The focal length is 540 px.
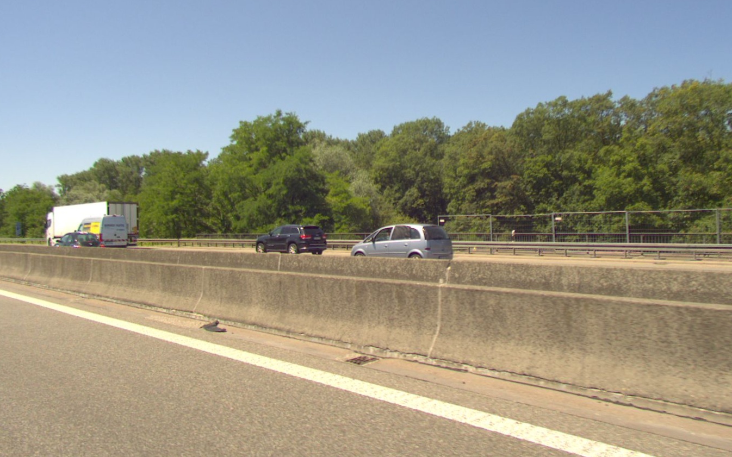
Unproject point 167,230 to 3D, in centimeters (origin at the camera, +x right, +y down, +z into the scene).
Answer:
(-2232, 25, 6126)

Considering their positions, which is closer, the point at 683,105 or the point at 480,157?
the point at 683,105

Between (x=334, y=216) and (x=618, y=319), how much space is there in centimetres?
4892

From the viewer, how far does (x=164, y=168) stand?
64.6m

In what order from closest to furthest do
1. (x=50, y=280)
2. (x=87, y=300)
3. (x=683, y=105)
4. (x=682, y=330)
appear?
(x=682, y=330), (x=87, y=300), (x=50, y=280), (x=683, y=105)

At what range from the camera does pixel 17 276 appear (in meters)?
16.7

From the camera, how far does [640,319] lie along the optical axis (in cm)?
456

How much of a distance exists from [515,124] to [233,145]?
37.4 m

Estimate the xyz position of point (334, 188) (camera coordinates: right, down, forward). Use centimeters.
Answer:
(-319, -394, 5560)

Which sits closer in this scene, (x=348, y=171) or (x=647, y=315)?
(x=647, y=315)

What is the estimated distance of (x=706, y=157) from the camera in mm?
57525

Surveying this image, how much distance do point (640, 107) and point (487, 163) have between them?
20111 millimetres

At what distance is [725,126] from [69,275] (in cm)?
6326

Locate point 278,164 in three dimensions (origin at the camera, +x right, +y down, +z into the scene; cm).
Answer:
(-853, -612, 5319)

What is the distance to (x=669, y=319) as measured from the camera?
14.6 feet

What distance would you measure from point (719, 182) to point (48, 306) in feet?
197

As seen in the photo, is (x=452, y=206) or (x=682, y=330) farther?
(x=452, y=206)

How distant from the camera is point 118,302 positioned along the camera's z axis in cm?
1116

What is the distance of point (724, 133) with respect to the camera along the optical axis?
54.7 metres

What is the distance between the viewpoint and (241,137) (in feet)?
188

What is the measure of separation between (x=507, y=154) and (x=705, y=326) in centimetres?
6911

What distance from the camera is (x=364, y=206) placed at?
55.3 meters

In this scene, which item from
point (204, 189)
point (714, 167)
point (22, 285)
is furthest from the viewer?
point (204, 189)
